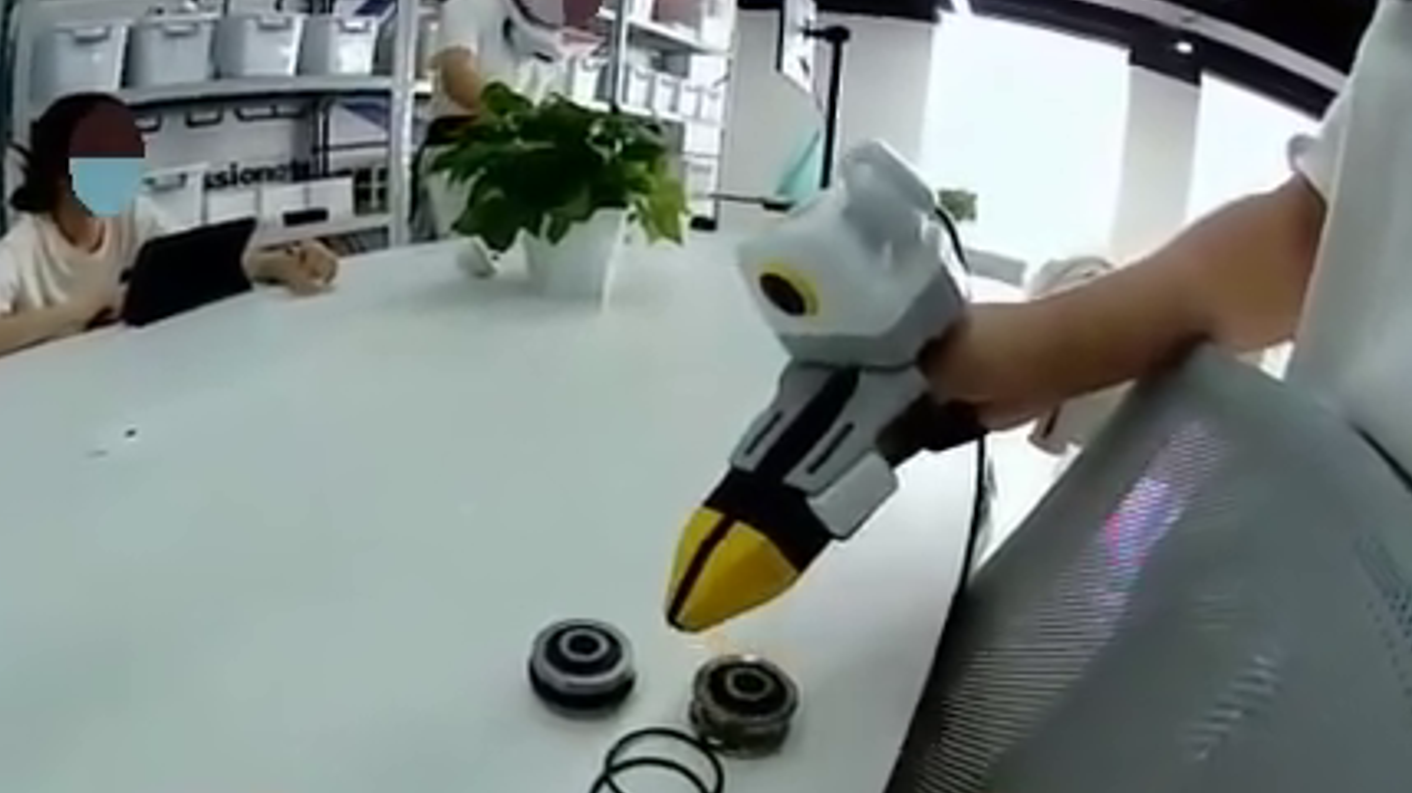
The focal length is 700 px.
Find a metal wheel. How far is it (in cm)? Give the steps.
Position in the image: (742, 702)
Opposite edges: (689, 704), (794, 704)
Span in the image = 794 − 689 = 105 px
True span ≈ 4.1 cm
Distance from the camera = focal length × true span / span in the image = 700 × 4.1 / 105 = 27.3 cm
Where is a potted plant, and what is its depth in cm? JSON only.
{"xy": [554, 176], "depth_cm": 84.6}
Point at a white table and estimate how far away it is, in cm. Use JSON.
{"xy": [116, 590], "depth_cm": 29.3}
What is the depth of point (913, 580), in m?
0.375
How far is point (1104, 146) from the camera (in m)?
4.072
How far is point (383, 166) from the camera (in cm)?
275.9
